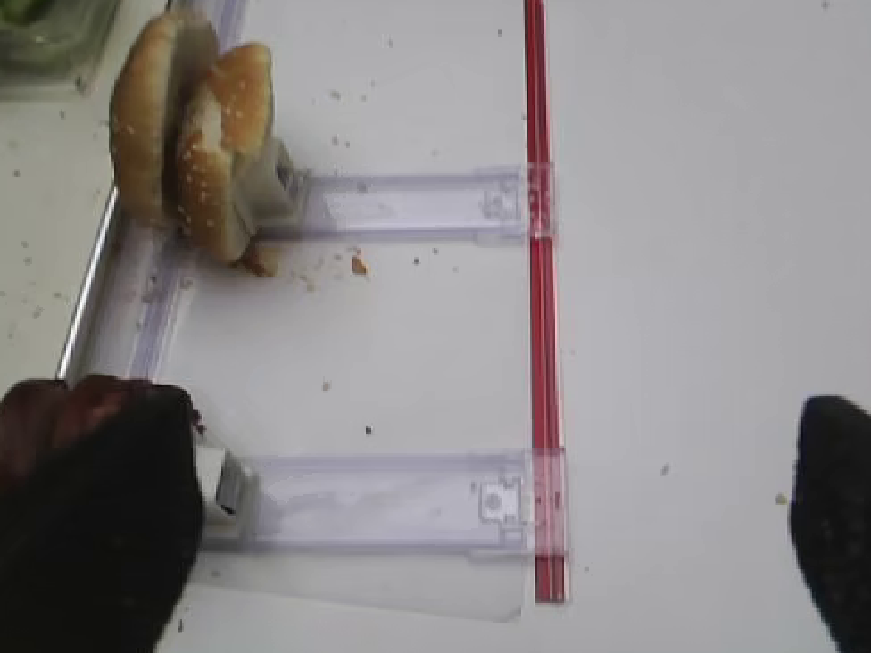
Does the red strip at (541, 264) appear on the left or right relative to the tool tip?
I'm going with right.
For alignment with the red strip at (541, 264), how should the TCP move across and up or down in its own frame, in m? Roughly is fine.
It's 0.02m to the right and 0.08m down.
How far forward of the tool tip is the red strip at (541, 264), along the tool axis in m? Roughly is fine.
0.25m from the fingertips.
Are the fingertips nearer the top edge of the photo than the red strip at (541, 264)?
No.
